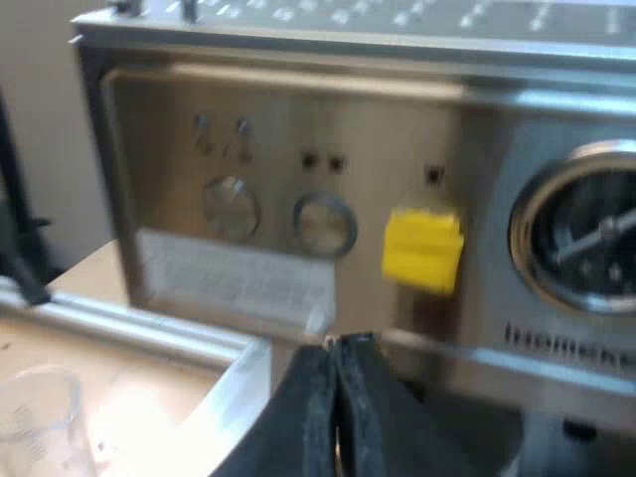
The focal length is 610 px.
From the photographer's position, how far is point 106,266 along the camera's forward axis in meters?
0.687

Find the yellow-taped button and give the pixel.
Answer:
[423, 249]

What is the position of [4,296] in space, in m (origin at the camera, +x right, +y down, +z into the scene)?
(-0.321, 0.047, 0.610)

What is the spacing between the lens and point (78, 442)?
0.386 meters

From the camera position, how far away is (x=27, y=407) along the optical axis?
0.362 m

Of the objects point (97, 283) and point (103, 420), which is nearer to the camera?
point (103, 420)

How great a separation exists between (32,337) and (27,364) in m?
0.037

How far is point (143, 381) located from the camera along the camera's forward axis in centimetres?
52.0

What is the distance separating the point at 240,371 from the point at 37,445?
0.148m

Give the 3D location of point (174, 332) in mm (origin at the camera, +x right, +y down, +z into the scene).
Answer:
(-143, 78, 572)

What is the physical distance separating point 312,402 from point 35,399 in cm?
33.5

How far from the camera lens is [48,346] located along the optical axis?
56.1 cm

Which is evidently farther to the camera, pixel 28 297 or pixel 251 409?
pixel 28 297

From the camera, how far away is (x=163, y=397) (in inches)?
19.78

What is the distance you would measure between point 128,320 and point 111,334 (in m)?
0.038

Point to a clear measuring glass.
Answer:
[38, 421]

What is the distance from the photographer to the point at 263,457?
0.069 metres

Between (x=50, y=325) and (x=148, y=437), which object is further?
(x=50, y=325)

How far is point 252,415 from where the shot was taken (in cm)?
42.7
